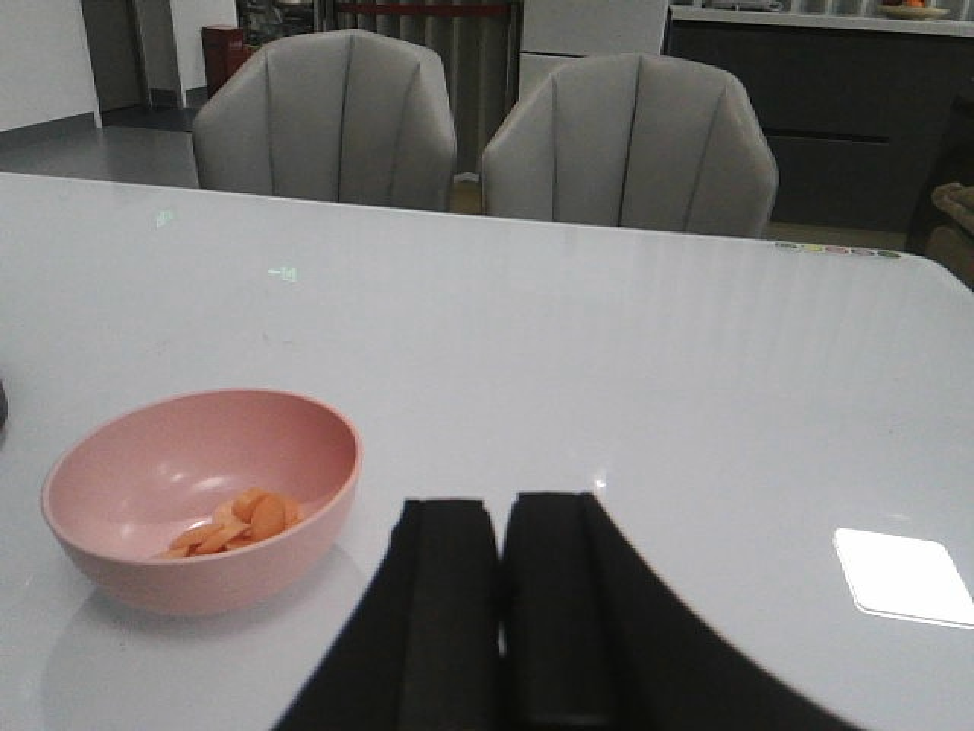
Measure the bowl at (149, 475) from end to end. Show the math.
Real span ≈ 12.6 cm
Endpoints: (41, 502), (350, 502)
Span in pixels = 350 − 41 = 309 px
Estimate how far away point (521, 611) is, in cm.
9.3
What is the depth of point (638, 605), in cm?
8.8
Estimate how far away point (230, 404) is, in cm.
39.9
